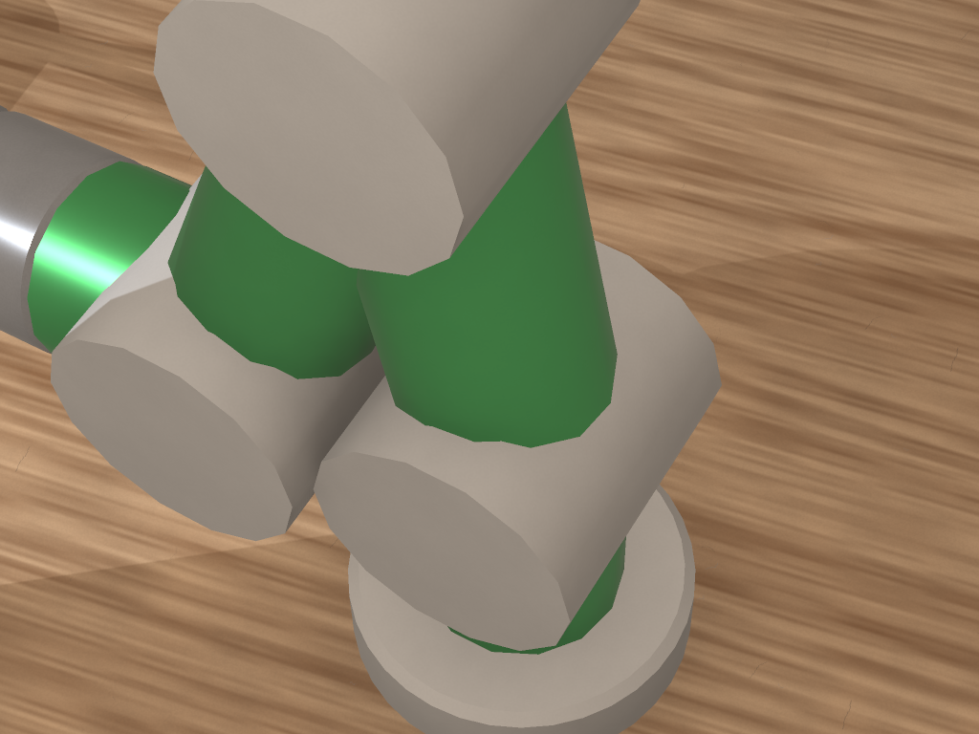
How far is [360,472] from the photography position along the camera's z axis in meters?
0.741

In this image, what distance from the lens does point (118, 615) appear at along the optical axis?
0.881 m

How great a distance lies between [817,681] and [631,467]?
159 mm

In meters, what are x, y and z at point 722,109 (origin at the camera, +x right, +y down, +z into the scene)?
(0.101, -0.112, 1.017)

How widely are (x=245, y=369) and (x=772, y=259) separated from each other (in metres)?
0.306

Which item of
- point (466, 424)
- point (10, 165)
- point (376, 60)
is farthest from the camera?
point (10, 165)

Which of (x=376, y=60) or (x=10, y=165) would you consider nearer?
(x=376, y=60)

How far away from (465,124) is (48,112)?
475 mm

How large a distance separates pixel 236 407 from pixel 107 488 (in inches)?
7.72

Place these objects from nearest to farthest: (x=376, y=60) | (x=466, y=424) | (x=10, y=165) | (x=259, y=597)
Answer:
(x=376, y=60), (x=466, y=424), (x=10, y=165), (x=259, y=597)

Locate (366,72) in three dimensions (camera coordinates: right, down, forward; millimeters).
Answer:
(-30, -72, 574)

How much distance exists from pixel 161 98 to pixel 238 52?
1.433 ft

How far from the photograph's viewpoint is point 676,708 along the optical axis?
33.66 inches

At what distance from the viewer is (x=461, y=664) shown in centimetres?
82.7

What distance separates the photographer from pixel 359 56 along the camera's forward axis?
57.2 centimetres

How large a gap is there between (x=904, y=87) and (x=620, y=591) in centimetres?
30.2

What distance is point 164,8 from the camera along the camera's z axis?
3.464 ft

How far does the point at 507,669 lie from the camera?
2.710ft

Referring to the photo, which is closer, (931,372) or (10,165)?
(10,165)

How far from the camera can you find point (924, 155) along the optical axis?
3.283ft

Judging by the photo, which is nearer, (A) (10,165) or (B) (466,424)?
(B) (466,424)

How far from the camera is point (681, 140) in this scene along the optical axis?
1008 millimetres

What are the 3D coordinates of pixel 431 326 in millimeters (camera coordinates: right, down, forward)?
(-17, -12, 684)
